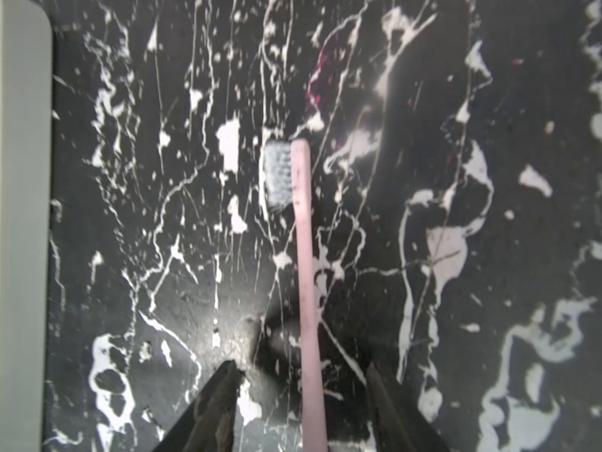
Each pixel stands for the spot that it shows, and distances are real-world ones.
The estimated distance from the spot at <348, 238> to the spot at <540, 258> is 62 millimetres.
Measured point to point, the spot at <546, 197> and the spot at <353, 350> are 80 millimetres apart.
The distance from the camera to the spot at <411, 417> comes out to 64 millimetres.
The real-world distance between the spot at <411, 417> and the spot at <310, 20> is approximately 122 millimetres.
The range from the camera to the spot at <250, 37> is 98 millimetres.
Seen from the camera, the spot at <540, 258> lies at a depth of 82 millimetres.
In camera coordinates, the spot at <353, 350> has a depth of 95 millimetres.
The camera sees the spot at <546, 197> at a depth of 81 millimetres.
